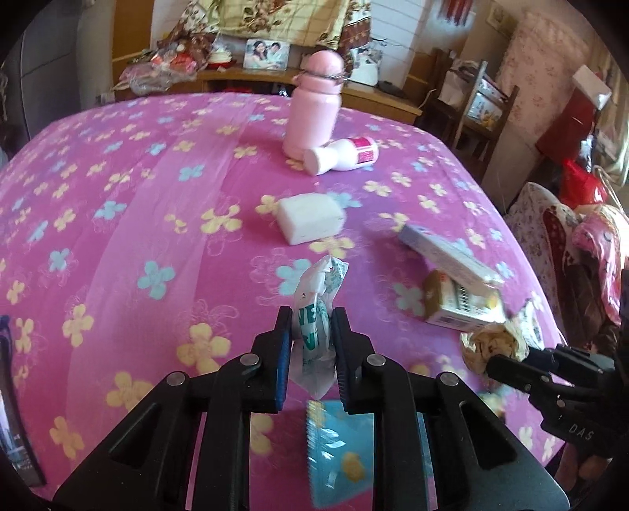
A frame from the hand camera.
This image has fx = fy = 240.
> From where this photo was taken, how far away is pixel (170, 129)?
About 14.0 inches
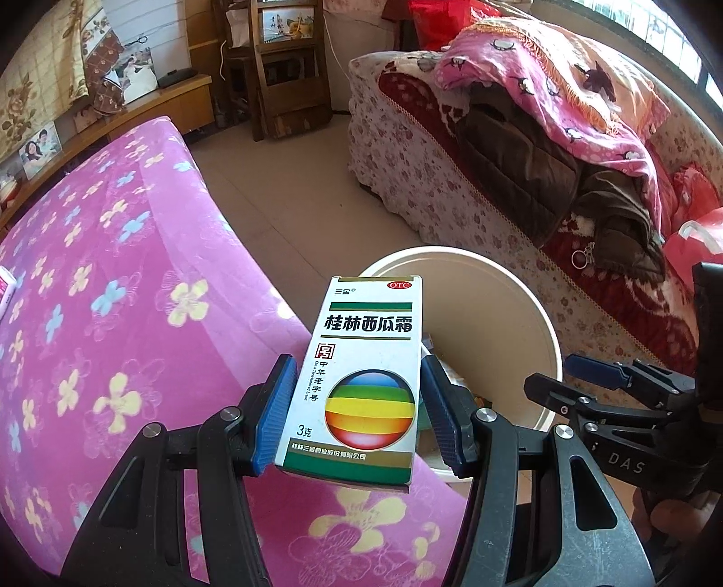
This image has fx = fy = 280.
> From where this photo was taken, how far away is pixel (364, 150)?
About 31.3 inches
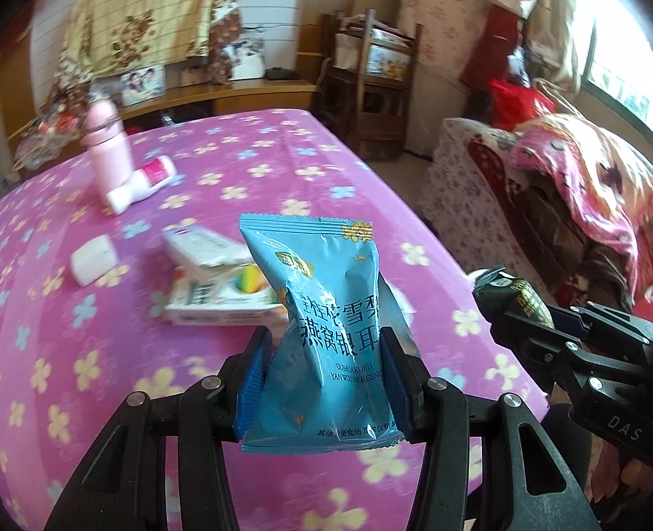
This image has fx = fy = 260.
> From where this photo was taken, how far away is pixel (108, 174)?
About 10.9 inches
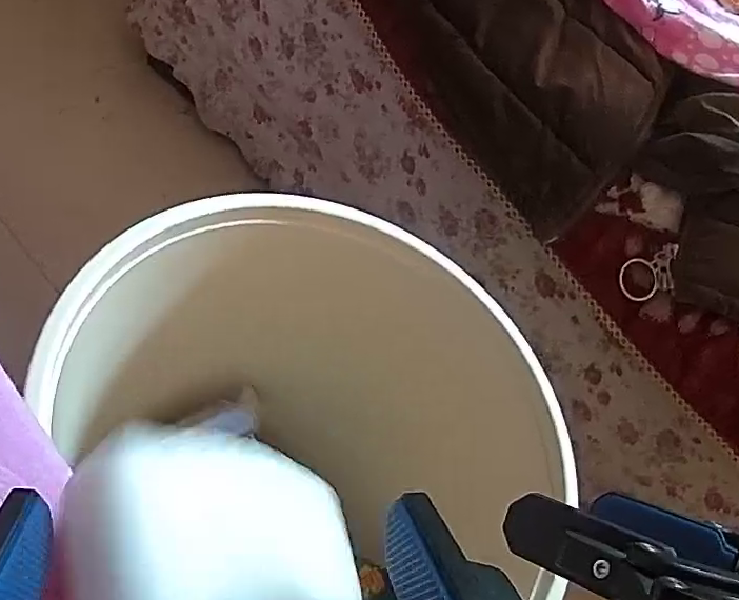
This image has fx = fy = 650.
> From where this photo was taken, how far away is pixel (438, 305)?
About 14.5 inches
